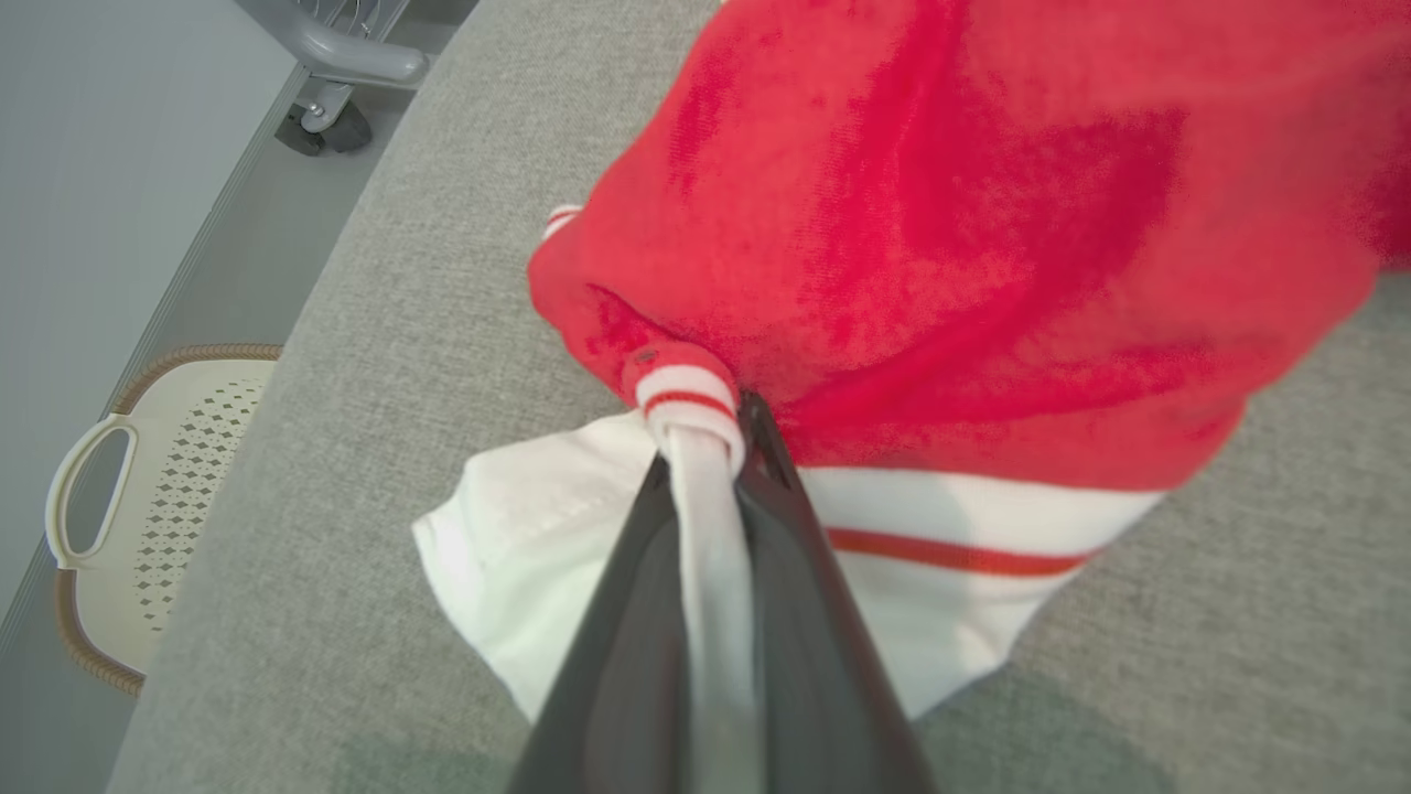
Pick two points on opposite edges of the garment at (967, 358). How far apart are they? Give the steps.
Actual size ≈ 10.6 cm
Edge pixels: (683, 67), (1131, 526)
Size in the image = √((1131 - 683)² + (526 - 67)²) = 641 px
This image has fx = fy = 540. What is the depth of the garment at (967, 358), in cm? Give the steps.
Depth = focal length · actual size / size in the image = 540 · 10.6 / 641 = 8.9 cm
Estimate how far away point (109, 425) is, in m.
0.399
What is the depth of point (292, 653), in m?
0.112
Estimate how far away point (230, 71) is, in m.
0.513
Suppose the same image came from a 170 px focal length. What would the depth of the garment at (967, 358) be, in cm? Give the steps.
Depth = focal length · actual size / size in the image = 170 · 10.6 / 641 = 2.8 cm
